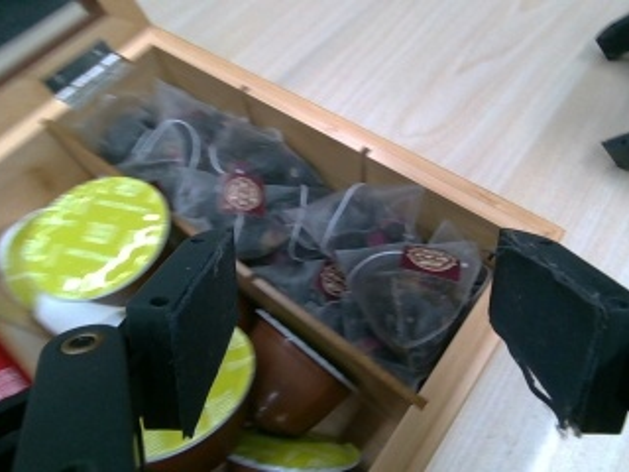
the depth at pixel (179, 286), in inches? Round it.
3 inches.
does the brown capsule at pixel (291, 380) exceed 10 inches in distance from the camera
No.
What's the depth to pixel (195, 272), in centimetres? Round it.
8 centimetres.
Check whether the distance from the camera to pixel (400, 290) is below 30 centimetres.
Yes.
